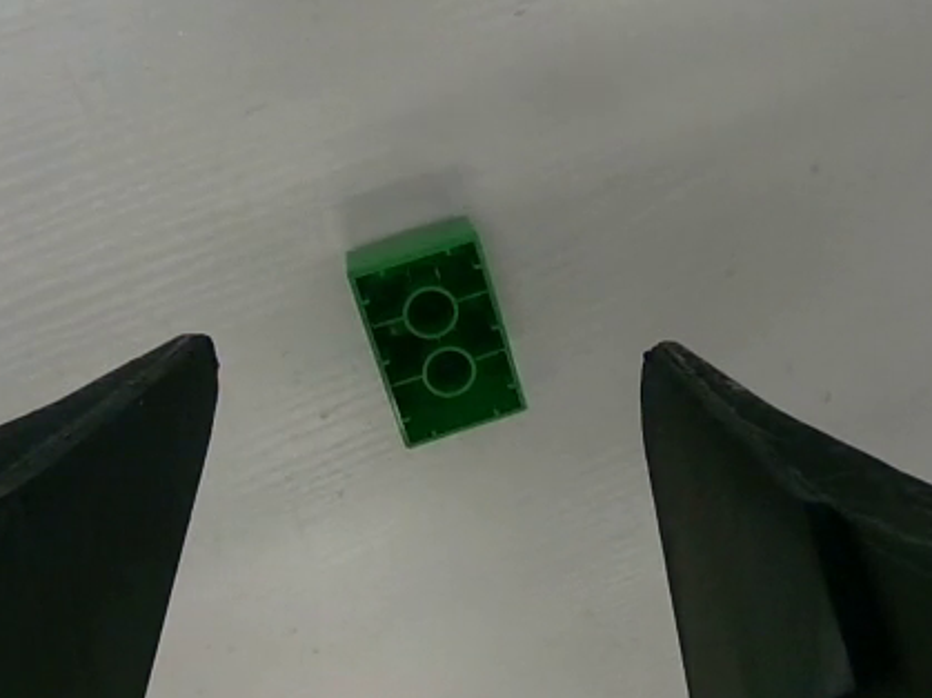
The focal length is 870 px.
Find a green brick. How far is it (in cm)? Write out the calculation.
Position in the image: (421, 283)
Endpoints: (405, 232), (469, 426)
Span in pixels = sqrt((469 - 405)^2 + (426 - 232)^2) = 204 px
True span: about 5.1 cm
Distance from the camera = focal length * true span / span in pixels = 870 * 5.1 / 204 = 21.8 cm
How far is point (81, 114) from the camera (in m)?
0.202
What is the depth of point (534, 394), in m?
0.240
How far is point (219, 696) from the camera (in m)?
0.252
